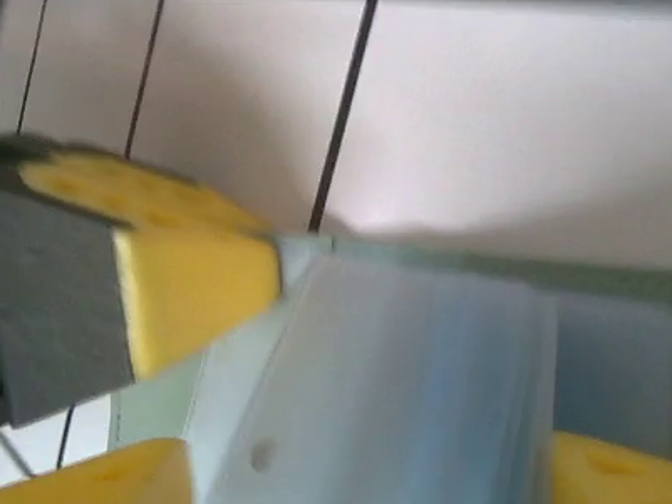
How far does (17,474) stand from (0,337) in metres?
0.16

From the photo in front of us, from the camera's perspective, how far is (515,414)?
113 mm

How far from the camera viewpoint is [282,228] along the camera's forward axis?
179mm

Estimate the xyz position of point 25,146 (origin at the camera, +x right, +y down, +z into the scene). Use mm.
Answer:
(-80, -27, 171)

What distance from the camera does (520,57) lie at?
5.30 inches

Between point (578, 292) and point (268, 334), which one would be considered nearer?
point (578, 292)

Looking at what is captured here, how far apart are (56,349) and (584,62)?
126 mm

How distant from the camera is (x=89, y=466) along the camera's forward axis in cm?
8.2

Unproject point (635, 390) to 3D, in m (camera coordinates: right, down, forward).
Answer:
(0.052, 0.024, 0.115)

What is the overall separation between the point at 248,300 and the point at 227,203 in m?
0.04

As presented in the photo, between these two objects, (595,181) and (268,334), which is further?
(268,334)

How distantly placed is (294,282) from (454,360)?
5.4 centimetres

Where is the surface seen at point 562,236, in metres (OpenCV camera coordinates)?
(0.044, -0.003, 0.127)

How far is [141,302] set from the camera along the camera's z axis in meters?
0.14

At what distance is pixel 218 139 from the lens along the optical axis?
0.662ft

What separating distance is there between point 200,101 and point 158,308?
0.292ft

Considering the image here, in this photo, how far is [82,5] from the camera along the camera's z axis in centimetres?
27.0

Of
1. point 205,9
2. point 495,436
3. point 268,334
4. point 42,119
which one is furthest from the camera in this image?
point 42,119

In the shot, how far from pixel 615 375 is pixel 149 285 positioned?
0.307 feet

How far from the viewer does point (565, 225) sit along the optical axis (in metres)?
0.13

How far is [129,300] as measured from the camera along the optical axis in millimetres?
141

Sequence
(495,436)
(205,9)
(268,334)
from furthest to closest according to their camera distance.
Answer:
(205,9) > (268,334) > (495,436)

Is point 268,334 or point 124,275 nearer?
point 124,275
